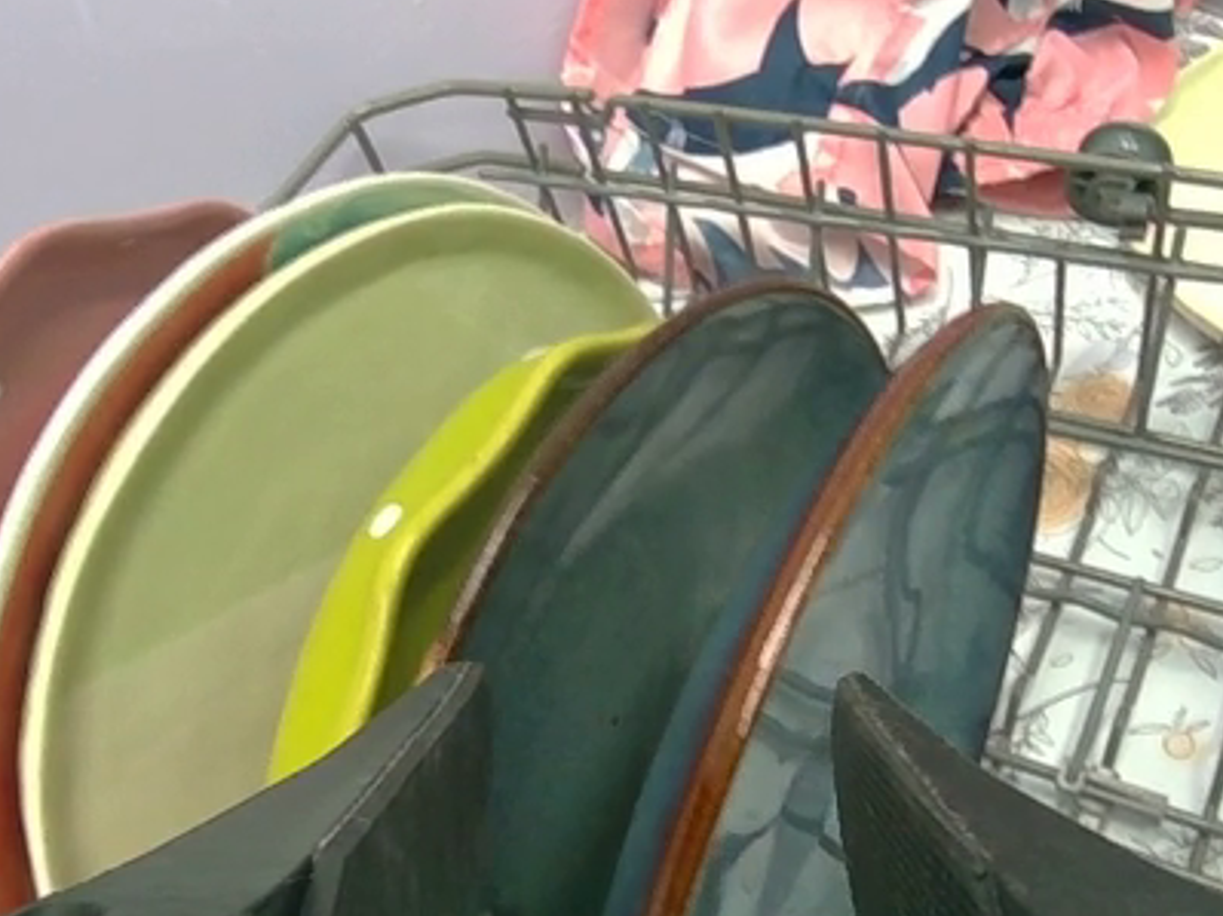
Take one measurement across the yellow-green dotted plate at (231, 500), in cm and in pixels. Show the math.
Real size ≈ 15.3 cm
Edges: (26, 810), (515, 212)
Size in the image = sqrt((515 - 26)^2 + (810 - 212)^2) = 772 px
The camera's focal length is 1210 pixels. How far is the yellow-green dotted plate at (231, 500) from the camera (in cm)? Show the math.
Depth = focal length * real size / size in the image = 1210 * 15.3 / 772 = 24.0 cm
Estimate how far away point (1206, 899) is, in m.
0.08
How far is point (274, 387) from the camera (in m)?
0.23
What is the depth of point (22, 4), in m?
0.37
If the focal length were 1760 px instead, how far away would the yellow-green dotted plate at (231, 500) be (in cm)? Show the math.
Depth = focal length * real size / size in the image = 1760 * 15.3 / 772 = 34.9 cm
